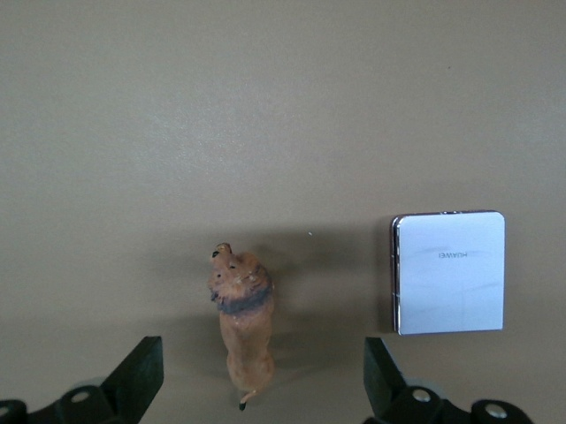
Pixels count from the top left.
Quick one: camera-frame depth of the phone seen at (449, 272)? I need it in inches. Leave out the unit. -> 9.4
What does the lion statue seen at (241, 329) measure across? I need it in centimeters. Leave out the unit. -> 3.0
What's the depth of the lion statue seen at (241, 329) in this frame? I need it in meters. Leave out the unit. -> 0.191
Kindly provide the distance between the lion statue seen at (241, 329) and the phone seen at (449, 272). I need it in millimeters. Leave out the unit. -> 148
